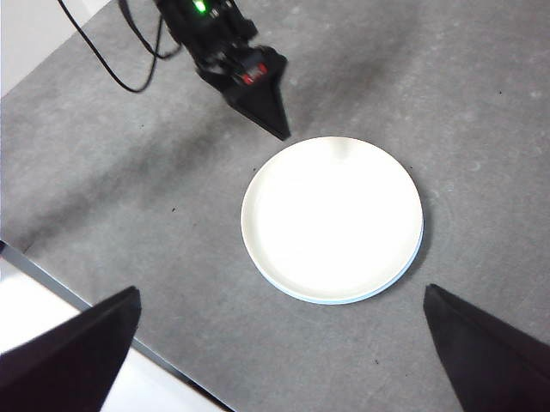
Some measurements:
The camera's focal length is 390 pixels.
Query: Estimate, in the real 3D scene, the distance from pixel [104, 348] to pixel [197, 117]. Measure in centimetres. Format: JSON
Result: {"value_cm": 53.2}
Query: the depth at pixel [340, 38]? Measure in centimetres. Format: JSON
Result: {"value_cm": 62.5}
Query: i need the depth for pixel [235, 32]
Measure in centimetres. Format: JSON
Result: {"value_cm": 35.3}
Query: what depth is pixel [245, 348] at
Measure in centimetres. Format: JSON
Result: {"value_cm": 40.9}
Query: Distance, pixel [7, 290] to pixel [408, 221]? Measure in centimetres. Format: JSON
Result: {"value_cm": 51.1}
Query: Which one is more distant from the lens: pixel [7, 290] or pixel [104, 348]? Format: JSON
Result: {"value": "pixel [7, 290]"}
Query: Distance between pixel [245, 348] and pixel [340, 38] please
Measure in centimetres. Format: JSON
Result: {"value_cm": 49.0}
